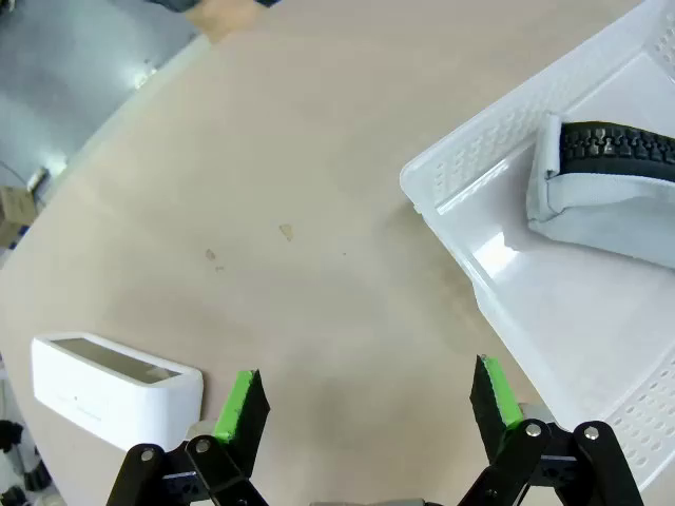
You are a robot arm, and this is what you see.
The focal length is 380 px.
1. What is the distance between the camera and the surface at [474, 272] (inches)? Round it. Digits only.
7
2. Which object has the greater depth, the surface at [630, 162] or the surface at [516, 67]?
surface at [516, 67]
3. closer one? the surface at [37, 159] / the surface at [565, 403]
surface at [565, 403]
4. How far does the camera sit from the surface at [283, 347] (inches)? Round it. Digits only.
10
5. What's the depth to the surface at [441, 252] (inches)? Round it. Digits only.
9
